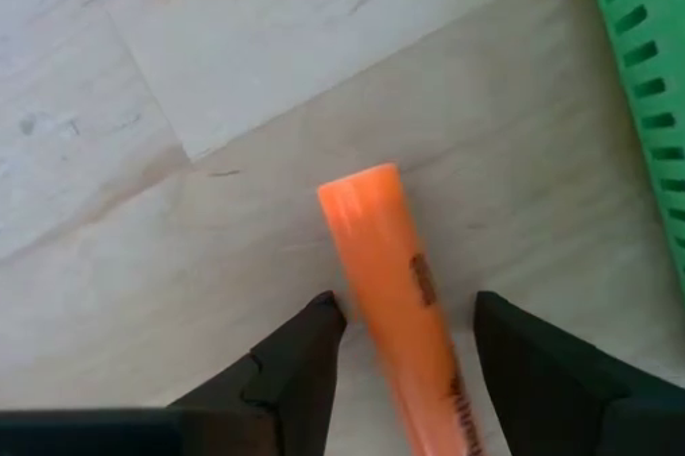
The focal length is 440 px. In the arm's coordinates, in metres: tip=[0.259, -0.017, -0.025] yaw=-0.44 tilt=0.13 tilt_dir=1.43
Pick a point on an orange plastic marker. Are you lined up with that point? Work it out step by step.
Orange plastic marker: at (401, 298)
Where the gripper would land: (401, 311)
Error right in the image ≈ -0.001 m
Error up in the image ≈ 0.009 m
Image right, in the arm's axes = (cos(yaw), sin(yaw)) = (cos(-0.44), sin(-0.44)) = (0.905, -0.426)
Image up, in the arm's axes = (-sin(yaw), cos(yaw)) = (0.426, 0.905)
Move = error right × image right + error up × image up = -0.001 × (0.905, -0.426) + 0.009 × (0.426, 0.905) = (0.003, 0.009) m
New position = tip + move = (0.259, -0.017) + (0.003, 0.009) = (0.262, -0.008) m
Length of the move = √(0.003² + 0.009²) = 0.009 m
Lined up (within 0.02 m)? 0.009 < 0.02, so yes
